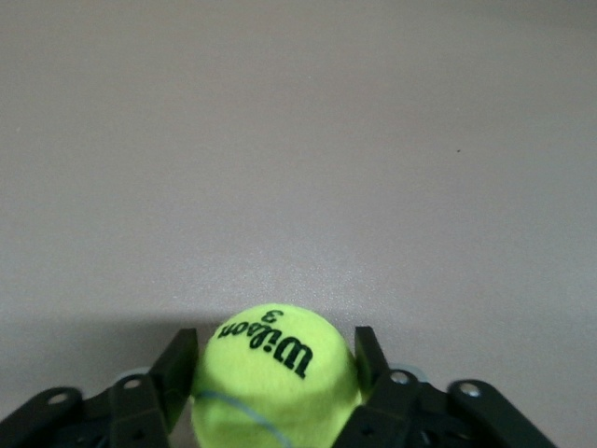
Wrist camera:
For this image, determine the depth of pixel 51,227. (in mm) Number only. 180
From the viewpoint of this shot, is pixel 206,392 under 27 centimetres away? yep
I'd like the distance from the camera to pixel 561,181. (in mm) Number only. 222
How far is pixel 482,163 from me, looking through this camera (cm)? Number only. 21.9
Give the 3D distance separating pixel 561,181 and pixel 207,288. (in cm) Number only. 22.0
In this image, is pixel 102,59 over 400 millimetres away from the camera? nope
